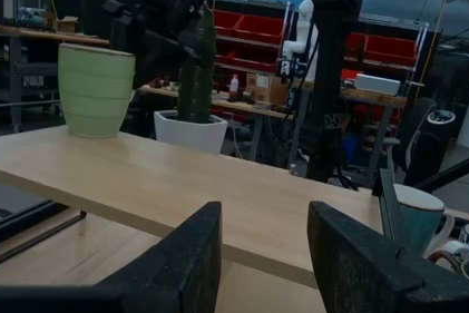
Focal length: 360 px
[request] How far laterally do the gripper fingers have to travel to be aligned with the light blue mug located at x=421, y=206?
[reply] Estimate: 0.236 meters right.
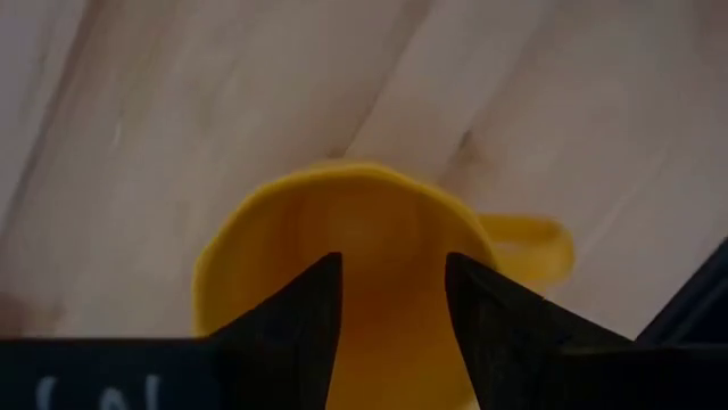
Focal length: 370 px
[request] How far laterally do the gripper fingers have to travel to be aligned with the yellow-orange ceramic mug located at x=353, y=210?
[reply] Estimate: 0.017 meters left.
